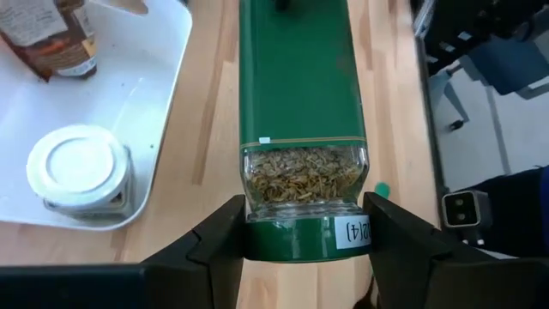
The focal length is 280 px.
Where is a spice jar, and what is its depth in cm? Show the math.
Position in the image: (299, 102)
Opposite edges: (240, 132), (363, 129)
Span in the image = sqrt((363 - 240)^2 + (132 - 129)^2) = 123 px
Real span ≈ 4.1 cm
Distance from the camera = focal length * real span / span in the image = 280 * 4.1 / 123 = 9.3 cm
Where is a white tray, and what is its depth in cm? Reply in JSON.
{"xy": [163, 102], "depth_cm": 28.3}
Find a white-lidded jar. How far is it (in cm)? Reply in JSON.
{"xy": [77, 172], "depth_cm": 14.3}
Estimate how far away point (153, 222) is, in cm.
24.9
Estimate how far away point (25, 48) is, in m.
0.212
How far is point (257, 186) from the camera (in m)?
0.088
